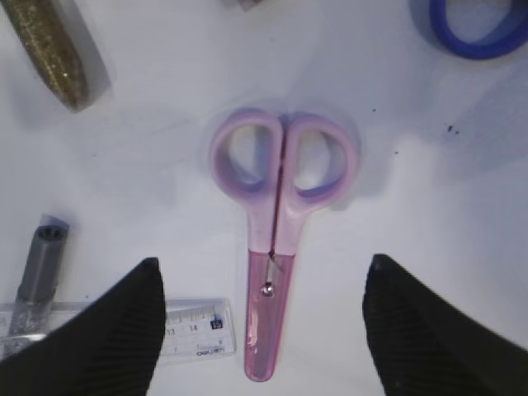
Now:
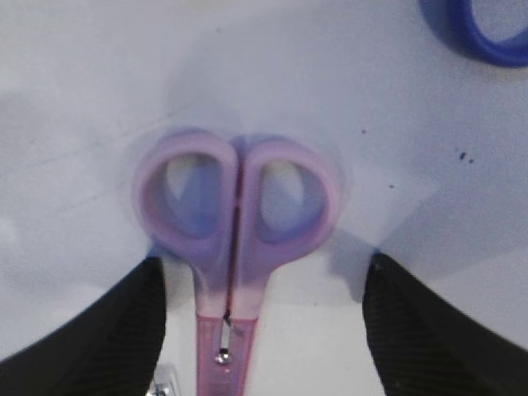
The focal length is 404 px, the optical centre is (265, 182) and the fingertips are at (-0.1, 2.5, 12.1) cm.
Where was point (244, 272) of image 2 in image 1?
[285, 215]
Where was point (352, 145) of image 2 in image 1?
[366, 121]
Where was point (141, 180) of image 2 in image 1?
[215, 146]
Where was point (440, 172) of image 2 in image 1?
[433, 141]
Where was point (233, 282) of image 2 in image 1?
[277, 224]
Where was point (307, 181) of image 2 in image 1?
[333, 147]
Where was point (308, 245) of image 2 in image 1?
[334, 195]
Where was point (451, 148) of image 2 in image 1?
[441, 122]
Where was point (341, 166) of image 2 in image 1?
[358, 136]
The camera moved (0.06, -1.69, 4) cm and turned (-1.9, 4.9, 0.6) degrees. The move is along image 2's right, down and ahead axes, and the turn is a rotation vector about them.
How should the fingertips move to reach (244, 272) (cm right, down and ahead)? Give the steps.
In image 1: (285, 215)
Lens distortion: small
Corrected for the turn = (285, 215) rotated by (1.9, -4.9, -0.6) degrees = (251, 201)
Parallax in y = 201 - 272 = -71 px
Pixels from centre = 201 - 182 = 19 px
Depth = (focal length * move down - pixels from centre * move ahead) / parallax = (404 * (-1.69) - 19 * 4) / (-71) = (-682.76 - 76) / (-71) = -758.76 / (-71) = 10.7 cm
Right of the camera = (x - centre x) * depth / focal length = (244 - 265) * 10.7 / 404 = -0.6 cm
Down from the camera = (y - centre y) * depth / focal length = (272 - 182) * 10.7 / 404 = 2.4 cm
Offset = (right, down, depth) - fingertips = (-0.6, 2.4, 10.7) - (-0.1, 2.5, 12.1) = (-0.5, -0.1, -1.4) cm
Between the fingers? yes
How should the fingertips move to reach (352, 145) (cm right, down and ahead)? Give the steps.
In image 1: (366, 121)
Lens distortion: small
Corrected for the turn = (366, 121) rotated by (1.9, -4.9, -0.6) degrees = (330, 108)
Parallax in y = 108 - 145 = -37 px
Pixels from centre = 108 - 182 = -74 px
Depth = (focal length * move down - pixels from centre * move ahead) / parallax = (404 * (-1.69) - (-74) * 4) / (-37) = (-682.76 - (-296)) / (-37) = -386.76 / (-37) = 10.5 cm
Right of the camera = (x - centre x) * depth / focal length = (352 - 265) * 10.5 / 404 = 2.3 cm
Down from the camera = (y - centre y) * depth / focal length = (145 - 182) * 10.5 / 404 = -1.0 cm
Offset = (right, down, depth) - fingertips = (2.3, -1.0, 10.5) - (-0.1, 2.5, 12.1) = (2.4, -3.5, -1.6) cm
Between the fingers? no
